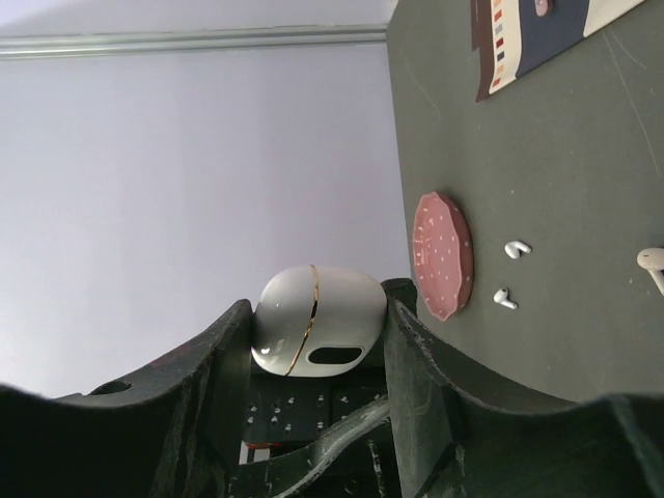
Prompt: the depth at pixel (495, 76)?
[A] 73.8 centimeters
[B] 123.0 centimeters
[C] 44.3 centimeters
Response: C

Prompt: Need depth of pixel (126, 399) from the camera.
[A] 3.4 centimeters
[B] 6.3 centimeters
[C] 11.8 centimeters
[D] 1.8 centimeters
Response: B

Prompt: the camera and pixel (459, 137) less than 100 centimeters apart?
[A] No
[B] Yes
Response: B

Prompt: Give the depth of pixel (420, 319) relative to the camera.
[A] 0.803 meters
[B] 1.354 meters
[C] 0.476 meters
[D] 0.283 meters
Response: A

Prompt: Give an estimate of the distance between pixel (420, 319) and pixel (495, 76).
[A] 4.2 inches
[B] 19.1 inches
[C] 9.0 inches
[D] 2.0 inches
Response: B

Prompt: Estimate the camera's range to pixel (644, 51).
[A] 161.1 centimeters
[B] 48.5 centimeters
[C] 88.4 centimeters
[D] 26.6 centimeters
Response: D

